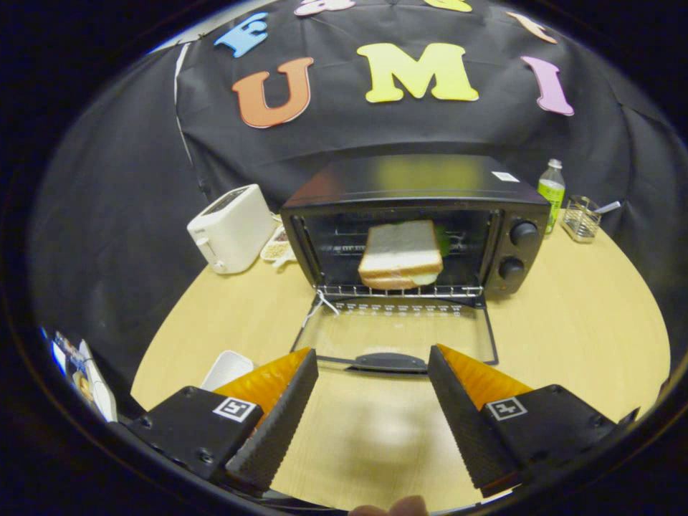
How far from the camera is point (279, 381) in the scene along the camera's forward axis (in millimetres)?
102

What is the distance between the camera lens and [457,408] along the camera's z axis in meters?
0.075

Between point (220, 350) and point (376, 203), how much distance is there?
0.363 m

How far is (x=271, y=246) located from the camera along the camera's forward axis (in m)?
0.540

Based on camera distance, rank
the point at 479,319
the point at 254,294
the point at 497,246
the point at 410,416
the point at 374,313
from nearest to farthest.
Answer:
the point at 410,416
the point at 497,246
the point at 479,319
the point at 374,313
the point at 254,294

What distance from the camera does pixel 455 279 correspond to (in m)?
0.312

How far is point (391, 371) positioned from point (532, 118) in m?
0.870

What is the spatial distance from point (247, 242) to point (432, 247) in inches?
15.72

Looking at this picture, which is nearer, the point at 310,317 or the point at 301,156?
the point at 310,317

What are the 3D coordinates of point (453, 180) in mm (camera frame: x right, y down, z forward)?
(129, -109, 248)

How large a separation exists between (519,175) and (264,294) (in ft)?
2.679

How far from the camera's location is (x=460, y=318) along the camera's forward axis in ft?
0.962

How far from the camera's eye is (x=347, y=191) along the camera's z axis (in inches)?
10.61

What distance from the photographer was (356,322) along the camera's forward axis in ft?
1.095

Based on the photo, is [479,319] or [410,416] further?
[479,319]

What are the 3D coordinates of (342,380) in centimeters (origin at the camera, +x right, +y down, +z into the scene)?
(-0.6, 17.8, 26.2)

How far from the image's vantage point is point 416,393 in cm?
22.3

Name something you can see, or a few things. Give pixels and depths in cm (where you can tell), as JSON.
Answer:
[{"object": "wooden table", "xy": [575, 337]}, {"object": "sandwich", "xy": [403, 255], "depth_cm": 27.7}, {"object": "open toaster oven", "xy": [416, 179], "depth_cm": 26.8}, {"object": "toaster oven door", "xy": [397, 331], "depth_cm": 30.5}, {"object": "white toaster", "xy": [230, 228], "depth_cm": 44.6}]
